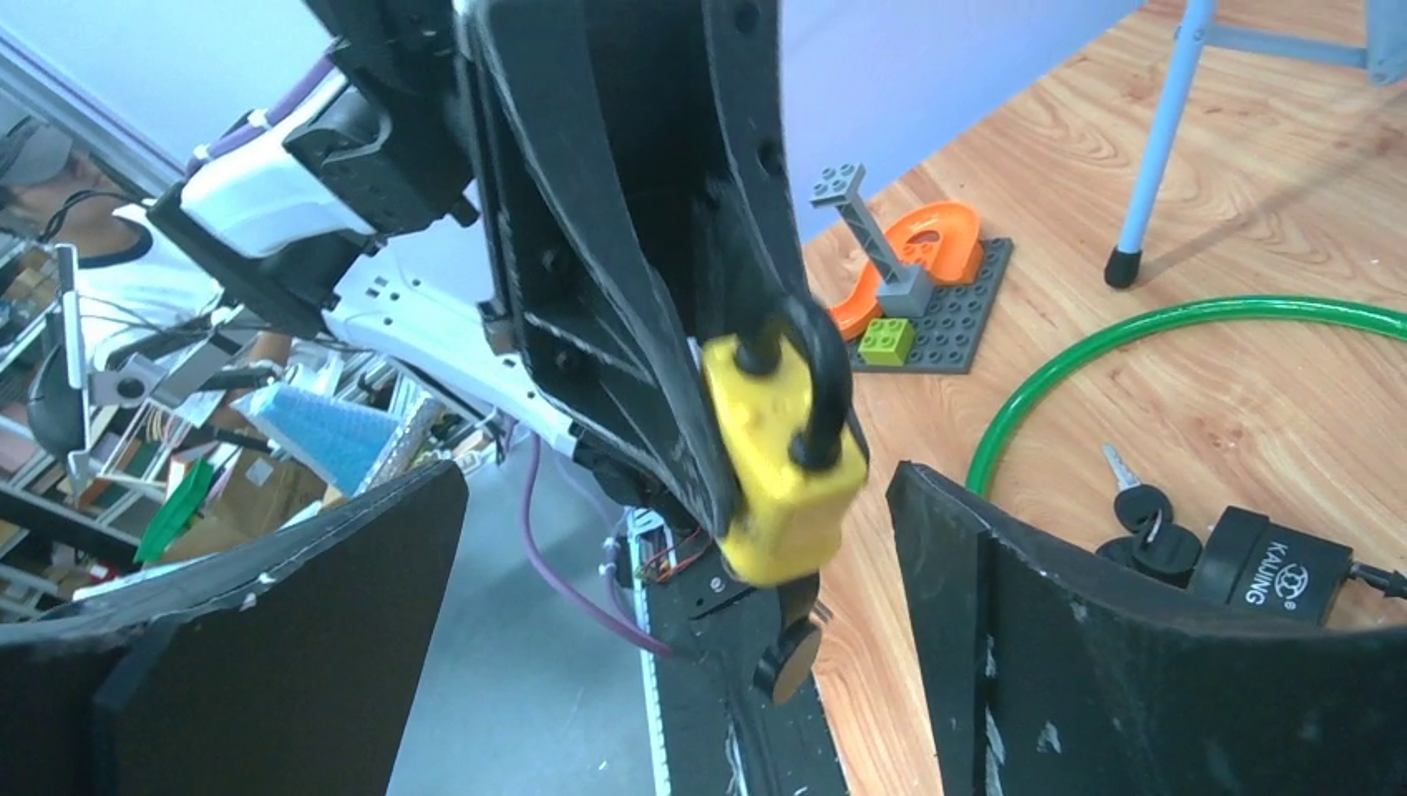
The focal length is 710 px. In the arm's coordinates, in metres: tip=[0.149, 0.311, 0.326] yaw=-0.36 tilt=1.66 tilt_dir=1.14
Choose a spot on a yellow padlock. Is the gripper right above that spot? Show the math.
Yellow padlock: pixel (778, 543)
Spot straight below the gripper: (695, 504)
Gap right in the image: about 0.014 m
Gap up in the image: about -0.009 m
Image right, in the arm's axes = (cos(yaw), sin(yaw)) = (cos(-0.36), sin(-0.36)) = (0.936, -0.352)
Image up, in the arm's axes = (-sin(yaw), cos(yaw)) = (0.352, 0.936)
Move = gap right * image right + gap up * image up = 0.014 * (0.936, -0.352) + (-0.009) * (0.352, 0.936) = (0.010, -0.013) m
Target = tip + move = (0.149, 0.311) + (0.010, -0.013) = (0.159, 0.298) m
Distance to move = sqrt(0.010^2 + (-0.013)^2) = 0.016 m
Lined up (within 0.02 m)? 0.016 < 0.02, so yes
